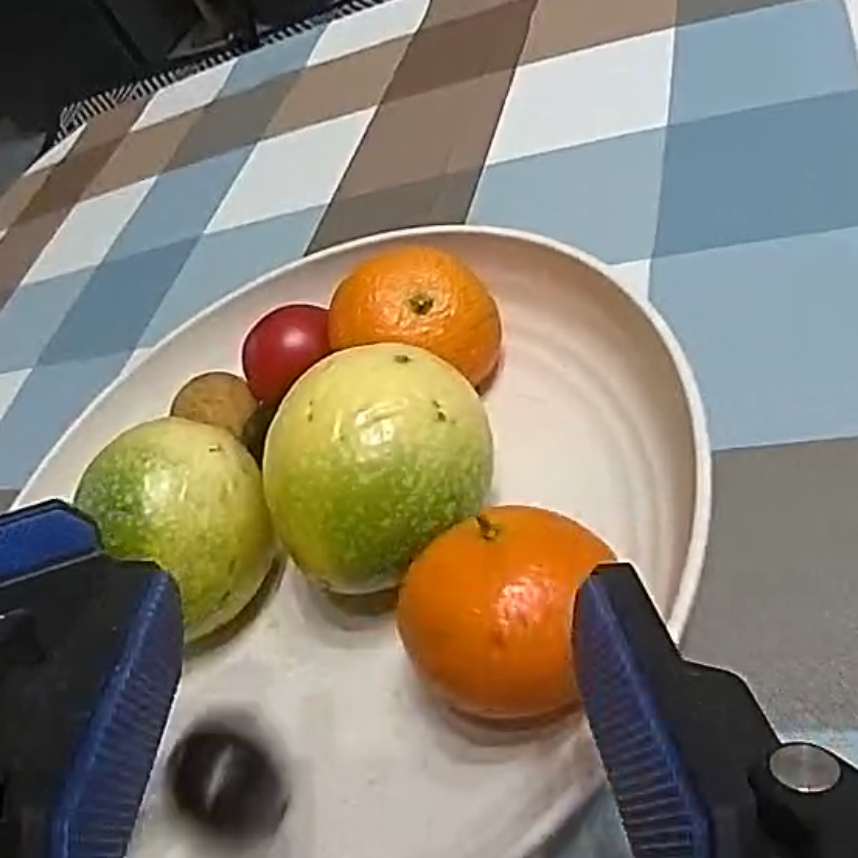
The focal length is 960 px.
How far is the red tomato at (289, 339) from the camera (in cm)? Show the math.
Real size ≈ 2.7 cm
Edges: (247, 381), (323, 307)
Size in the image = sqrt((323 - 247)^2 + (381 - 307)^2) = 106 px
Depth = focal length * real size / size in the image = 960 * 2.7 / 106 = 24.5 cm
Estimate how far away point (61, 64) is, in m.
2.206
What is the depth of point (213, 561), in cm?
20.2
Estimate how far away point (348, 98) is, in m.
0.415
